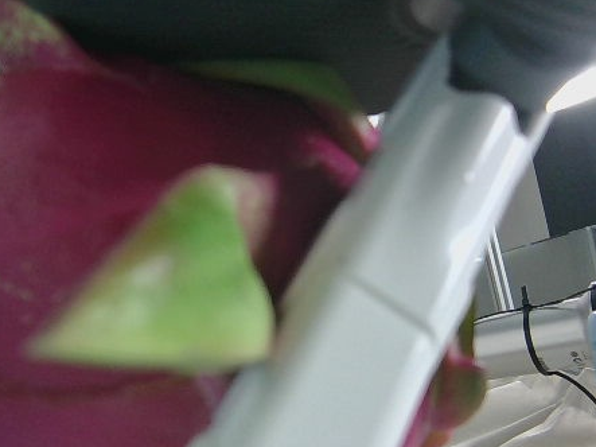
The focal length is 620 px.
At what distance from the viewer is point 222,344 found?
66mm

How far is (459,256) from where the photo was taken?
0.074 meters

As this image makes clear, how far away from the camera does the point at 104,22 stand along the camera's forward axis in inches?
3.35

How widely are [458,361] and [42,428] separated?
0.068m

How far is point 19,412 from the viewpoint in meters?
0.074

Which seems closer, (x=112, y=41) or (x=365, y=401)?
(x=365, y=401)

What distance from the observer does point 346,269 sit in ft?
0.230

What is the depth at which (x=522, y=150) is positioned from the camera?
80 mm

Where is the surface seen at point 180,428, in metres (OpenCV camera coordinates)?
(-0.015, 0.026, 0.076)

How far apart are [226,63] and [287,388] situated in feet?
0.158

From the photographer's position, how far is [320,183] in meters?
0.086

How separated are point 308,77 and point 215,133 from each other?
0.016m

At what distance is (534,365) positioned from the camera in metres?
0.797

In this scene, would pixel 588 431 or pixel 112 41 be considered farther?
pixel 588 431

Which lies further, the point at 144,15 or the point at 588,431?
the point at 588,431

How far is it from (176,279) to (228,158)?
0.072 ft

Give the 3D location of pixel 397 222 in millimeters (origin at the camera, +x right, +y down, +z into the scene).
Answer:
(11, 0, 72)

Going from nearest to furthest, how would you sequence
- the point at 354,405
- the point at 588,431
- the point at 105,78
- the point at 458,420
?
the point at 354,405
the point at 105,78
the point at 458,420
the point at 588,431

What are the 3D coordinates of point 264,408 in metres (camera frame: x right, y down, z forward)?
(-0.004, 0.020, 0.065)

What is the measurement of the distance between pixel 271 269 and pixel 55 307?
0.088ft

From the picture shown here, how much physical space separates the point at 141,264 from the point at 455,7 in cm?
4.7

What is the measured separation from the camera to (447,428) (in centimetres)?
10.9

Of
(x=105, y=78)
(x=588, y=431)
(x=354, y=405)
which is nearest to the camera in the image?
(x=354, y=405)
